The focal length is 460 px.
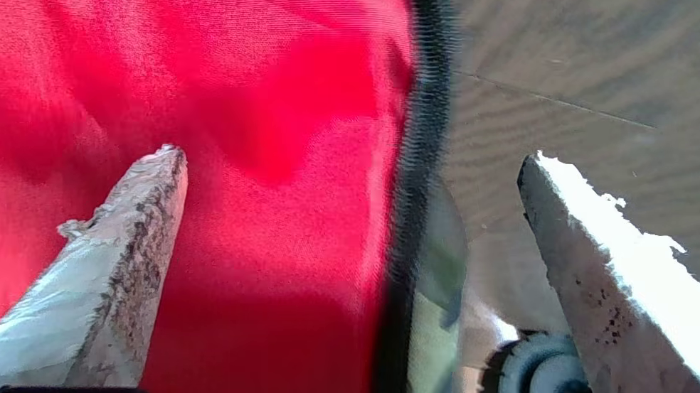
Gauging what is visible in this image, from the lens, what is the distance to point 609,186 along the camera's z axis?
22.6 centimetres

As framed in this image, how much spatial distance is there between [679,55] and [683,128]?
4.3 centimetres

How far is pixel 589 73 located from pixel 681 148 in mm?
63

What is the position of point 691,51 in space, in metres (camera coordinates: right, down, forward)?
(0.105, -0.045, 0.148)

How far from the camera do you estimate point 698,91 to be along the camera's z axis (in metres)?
0.16

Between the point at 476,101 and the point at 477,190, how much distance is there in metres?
0.07

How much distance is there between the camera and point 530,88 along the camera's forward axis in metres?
0.17

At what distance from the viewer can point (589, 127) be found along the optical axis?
7.41 inches

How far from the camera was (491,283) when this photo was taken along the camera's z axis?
388 mm

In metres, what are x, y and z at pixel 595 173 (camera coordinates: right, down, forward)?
(0.112, -0.011, 0.217)

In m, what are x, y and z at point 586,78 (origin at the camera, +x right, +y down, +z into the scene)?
(0.082, -0.041, 0.164)

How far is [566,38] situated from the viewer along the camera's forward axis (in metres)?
0.15

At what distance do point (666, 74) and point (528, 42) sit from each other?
48 millimetres

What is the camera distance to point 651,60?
0.15 meters

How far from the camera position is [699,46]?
0.478ft

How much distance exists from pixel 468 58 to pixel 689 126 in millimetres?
89

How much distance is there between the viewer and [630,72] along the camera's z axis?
15.9cm
